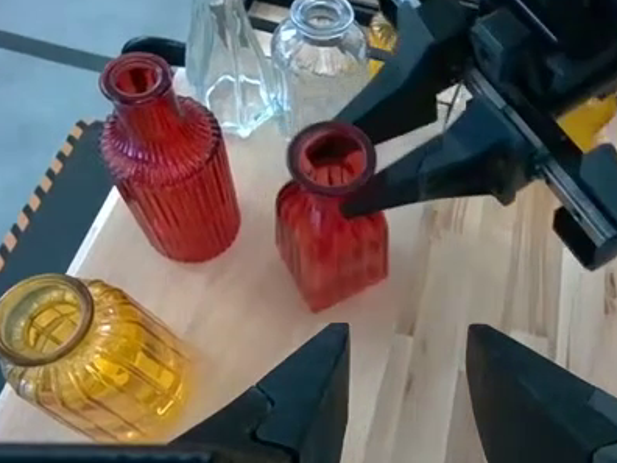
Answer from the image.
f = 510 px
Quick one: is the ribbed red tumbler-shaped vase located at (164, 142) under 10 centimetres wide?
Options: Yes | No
Yes
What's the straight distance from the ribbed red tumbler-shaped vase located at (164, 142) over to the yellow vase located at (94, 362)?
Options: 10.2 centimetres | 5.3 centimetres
10.2 centimetres
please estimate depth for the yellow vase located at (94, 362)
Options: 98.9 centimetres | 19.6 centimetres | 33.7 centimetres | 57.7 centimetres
19.6 centimetres
